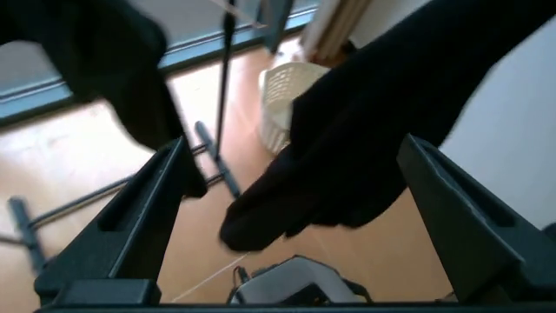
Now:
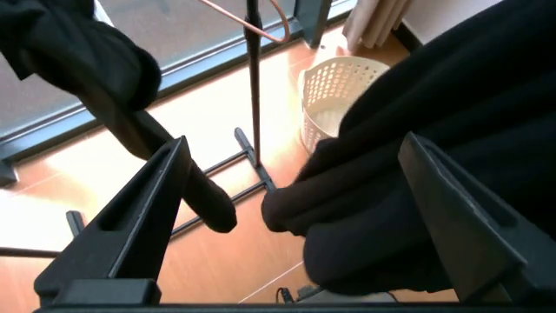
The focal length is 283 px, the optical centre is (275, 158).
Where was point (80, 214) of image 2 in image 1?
[26, 199]
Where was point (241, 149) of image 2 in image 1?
[201, 142]
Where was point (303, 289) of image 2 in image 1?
[259, 269]
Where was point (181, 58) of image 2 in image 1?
hidden
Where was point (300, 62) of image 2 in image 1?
[259, 65]
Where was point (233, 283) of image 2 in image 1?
[189, 268]
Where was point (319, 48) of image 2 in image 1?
[277, 54]
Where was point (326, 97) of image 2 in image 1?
[282, 99]
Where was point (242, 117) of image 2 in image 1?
[205, 112]
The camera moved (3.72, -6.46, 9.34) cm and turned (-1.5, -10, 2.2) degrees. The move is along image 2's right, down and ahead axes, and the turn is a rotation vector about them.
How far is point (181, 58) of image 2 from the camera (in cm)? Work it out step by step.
Match in image 1: hidden, so can't triangulate
Estimated depth ≈ 138.0 cm
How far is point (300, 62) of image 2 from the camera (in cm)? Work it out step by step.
Match in image 1: (259, 65)
Lens distortion: small
Without the rotation = (259, 65) rotated by (1.5, 10, -2.2) degrees = (305, 56)
Shift in y = 56 - 62 = -6 px, too small to triangulate
Estimated depth ≈ 146.1 cm
